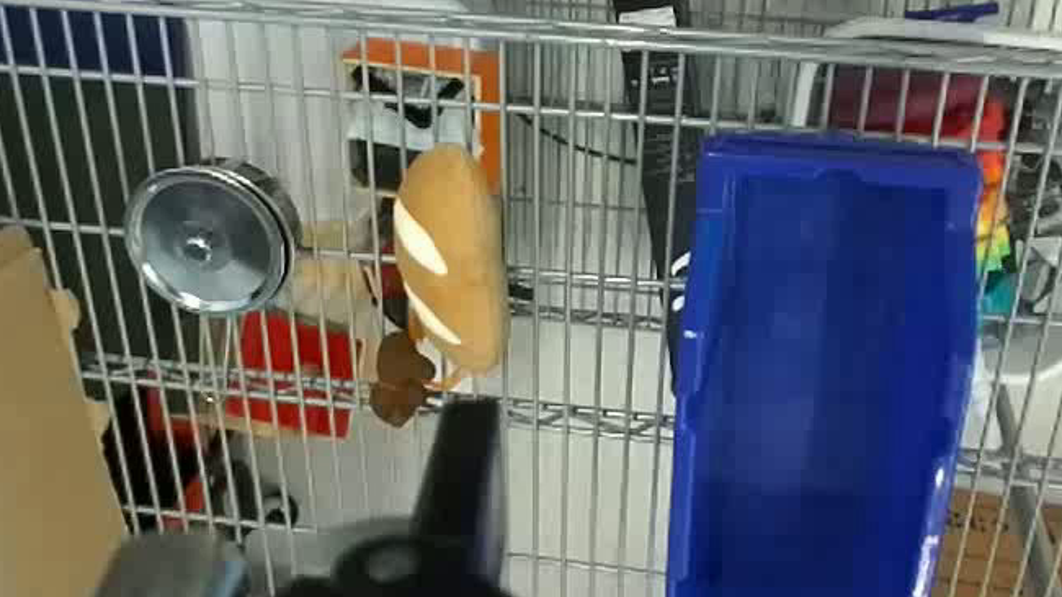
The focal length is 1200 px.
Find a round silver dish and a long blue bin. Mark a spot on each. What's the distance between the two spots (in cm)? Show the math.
Round silver dish: pixel (211, 236), depth: about 70.9 cm
Long blue bin: pixel (832, 409), depth: about 71.1 cm
Difference across the image: about 38.2 cm
Depth difference = 71.1 - 70.9 = 0.2 cm
Total distance = sqrt(difference across the image^2 + depth difference^2) = sqrt(38.2^2 + 0.2^2) = 38.2 cm
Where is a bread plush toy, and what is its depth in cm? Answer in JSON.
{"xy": [453, 255], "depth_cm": 65.2}
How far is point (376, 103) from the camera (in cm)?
106.3
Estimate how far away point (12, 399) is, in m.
0.767
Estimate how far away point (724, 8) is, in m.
1.268
